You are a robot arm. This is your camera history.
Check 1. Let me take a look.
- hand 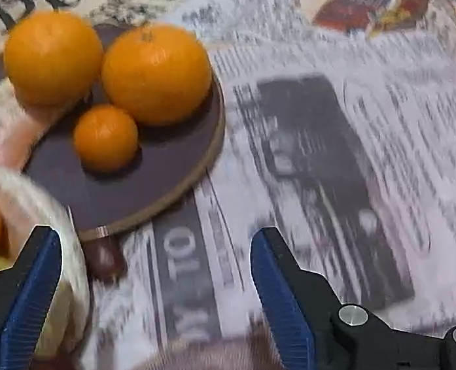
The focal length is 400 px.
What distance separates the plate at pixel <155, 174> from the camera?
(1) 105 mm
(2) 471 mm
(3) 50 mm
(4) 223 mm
(4)
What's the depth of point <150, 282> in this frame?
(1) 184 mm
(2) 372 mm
(1)
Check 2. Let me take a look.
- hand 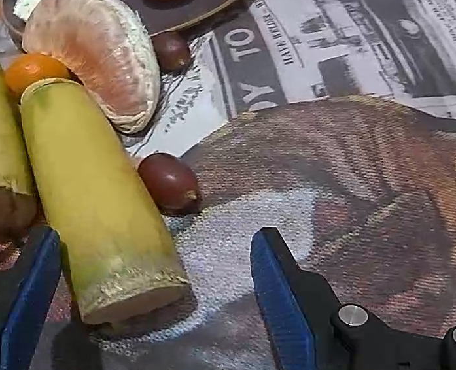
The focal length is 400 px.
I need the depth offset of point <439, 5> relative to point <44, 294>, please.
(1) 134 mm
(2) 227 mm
(1)
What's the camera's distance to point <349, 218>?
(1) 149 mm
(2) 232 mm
(1)
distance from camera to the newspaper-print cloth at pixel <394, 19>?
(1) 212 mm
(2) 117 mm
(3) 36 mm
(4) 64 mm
(1)
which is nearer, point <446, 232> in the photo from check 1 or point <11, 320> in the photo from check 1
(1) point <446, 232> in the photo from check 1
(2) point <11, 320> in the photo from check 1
(2)
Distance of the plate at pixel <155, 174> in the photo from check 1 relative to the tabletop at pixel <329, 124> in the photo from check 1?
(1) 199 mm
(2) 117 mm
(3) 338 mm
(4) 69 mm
(2)
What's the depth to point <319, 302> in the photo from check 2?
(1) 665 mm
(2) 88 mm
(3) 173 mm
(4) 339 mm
(2)
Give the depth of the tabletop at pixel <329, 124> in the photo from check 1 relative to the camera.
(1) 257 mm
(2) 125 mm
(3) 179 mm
(1)
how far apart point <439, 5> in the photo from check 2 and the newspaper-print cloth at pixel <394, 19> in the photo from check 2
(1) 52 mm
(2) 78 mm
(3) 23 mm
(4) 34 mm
(1)
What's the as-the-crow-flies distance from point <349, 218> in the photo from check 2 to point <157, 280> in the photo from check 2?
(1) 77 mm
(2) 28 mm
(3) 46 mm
(1)
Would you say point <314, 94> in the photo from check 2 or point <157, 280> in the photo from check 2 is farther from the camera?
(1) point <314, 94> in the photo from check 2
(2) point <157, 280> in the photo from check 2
(1)
